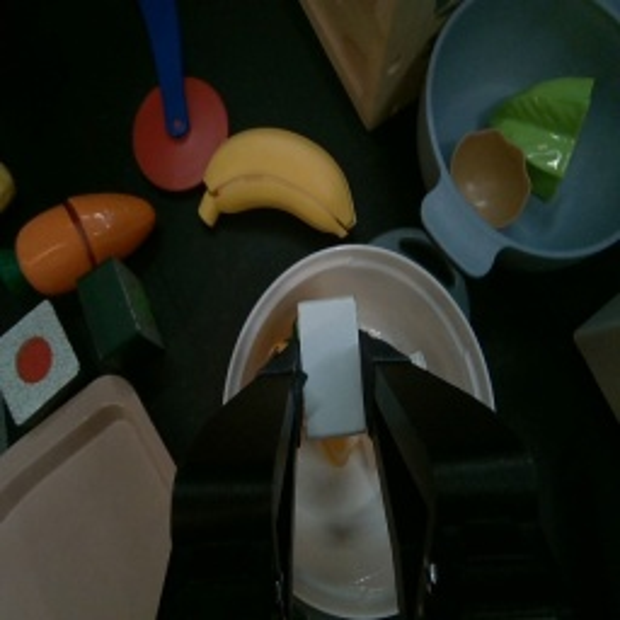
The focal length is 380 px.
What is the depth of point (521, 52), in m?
0.238
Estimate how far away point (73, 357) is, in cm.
20.8
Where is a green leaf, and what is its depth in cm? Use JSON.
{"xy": [555, 129], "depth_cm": 22.2}
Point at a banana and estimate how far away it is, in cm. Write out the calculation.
Position in the image: (274, 178)
Opposite edges: (204, 174), (347, 185)
Size in the image = sqrt((347 - 204)**2 + (185 - 174)**2) = 143 px
Real size ~ 8.6 cm
Distance from the camera = focal length * real size / size in the image = 380 * 8.6 / 143 = 22.9 cm
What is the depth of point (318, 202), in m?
0.222
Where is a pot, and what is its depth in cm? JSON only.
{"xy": [282, 328], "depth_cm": 19.4}
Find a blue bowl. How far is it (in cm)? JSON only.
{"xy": [497, 76], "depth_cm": 24.7}
